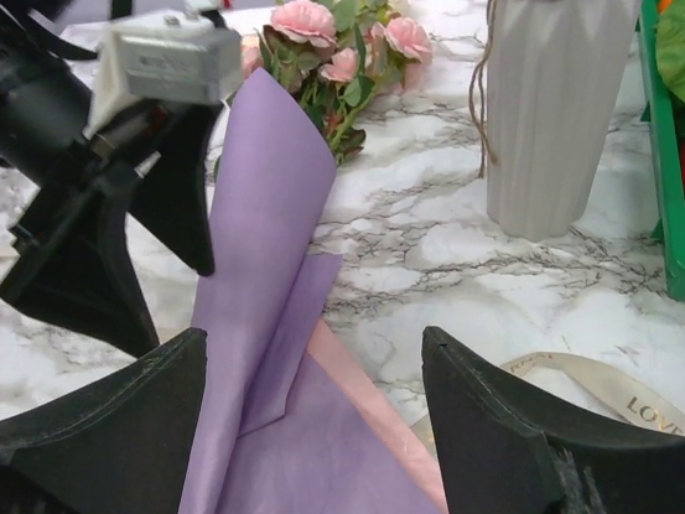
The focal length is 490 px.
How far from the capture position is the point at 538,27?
262 millimetres

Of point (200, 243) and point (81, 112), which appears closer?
point (81, 112)

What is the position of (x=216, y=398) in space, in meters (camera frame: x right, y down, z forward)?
(-0.095, 0.106, 0.359)

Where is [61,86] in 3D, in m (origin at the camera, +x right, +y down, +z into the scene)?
(-0.137, -0.083, 0.235)

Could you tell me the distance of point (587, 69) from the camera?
0.905 ft

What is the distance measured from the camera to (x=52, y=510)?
0.065 m

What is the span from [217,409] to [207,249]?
0.397 ft

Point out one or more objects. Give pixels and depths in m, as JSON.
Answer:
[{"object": "flowers", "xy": [335, 51], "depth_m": 0.534}]

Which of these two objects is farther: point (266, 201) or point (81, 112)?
point (266, 201)

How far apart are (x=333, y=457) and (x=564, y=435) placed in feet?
1.065

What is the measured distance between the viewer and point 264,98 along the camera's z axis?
0.455 meters

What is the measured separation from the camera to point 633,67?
0.489m

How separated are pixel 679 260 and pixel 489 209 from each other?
15.1cm

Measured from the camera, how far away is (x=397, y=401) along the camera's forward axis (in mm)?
375

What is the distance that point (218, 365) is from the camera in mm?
367

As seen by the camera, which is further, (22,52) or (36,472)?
(22,52)

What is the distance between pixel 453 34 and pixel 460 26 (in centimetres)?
1.4

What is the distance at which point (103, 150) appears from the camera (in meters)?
0.218
